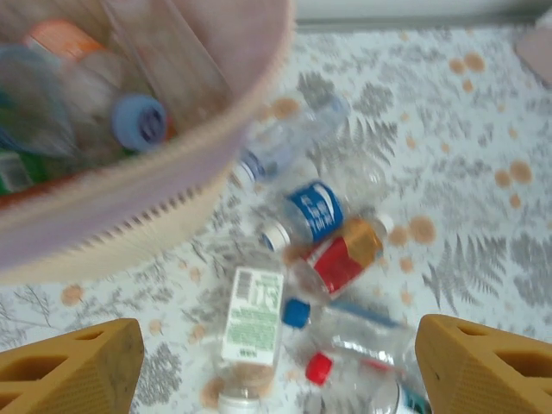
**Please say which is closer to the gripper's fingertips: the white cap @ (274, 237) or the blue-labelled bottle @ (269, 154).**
white cap

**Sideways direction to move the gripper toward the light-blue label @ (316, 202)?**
right

